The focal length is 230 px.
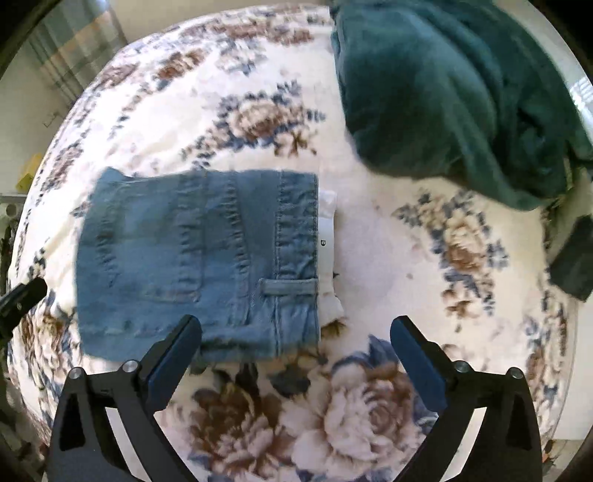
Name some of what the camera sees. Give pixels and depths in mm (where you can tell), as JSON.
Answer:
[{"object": "jeans", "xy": [196, 260]}, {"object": "teal blanket", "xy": [444, 92], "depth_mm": 226}, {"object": "floral bedspread", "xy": [371, 237], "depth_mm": 360}]

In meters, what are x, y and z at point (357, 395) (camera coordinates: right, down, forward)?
(0.095, 0.221, 0.285)

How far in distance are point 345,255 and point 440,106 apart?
287 millimetres

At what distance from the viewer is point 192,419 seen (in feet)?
0.865

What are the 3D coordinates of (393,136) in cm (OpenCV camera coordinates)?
(16.1, -18.3, 31.6)

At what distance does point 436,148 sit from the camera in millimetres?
306

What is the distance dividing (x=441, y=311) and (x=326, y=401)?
0.783 feet

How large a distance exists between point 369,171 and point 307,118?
180 millimetres

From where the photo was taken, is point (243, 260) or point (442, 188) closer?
point (243, 260)

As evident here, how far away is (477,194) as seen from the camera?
1.235 feet

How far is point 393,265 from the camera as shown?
0.347 meters

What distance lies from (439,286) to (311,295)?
256 millimetres

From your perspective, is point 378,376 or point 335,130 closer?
point 378,376

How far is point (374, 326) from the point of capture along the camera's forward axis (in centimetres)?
31.9

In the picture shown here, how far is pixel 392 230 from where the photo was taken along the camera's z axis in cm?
36.2

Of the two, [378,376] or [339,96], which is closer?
[378,376]

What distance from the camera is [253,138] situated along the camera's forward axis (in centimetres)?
43.1

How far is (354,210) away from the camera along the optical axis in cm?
37.4
